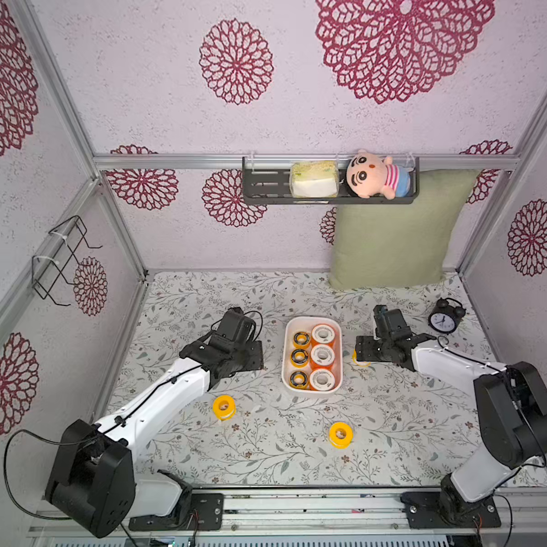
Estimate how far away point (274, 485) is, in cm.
79.4
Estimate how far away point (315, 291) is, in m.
1.183
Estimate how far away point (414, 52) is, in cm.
77.8
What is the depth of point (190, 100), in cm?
84.5
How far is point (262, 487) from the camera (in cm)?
79.7
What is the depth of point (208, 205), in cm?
108.3
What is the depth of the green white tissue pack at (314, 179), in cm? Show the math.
Physical span ≈ 13.2 cm
Opposite edges: (290, 179), (339, 179)
Span in the image = 339 − 290 = 49 px
Focal length ≈ 340 px
Depth = focal length × physical span ÷ span in the image = 340 × 13.2 ÷ 49 = 91.6 cm
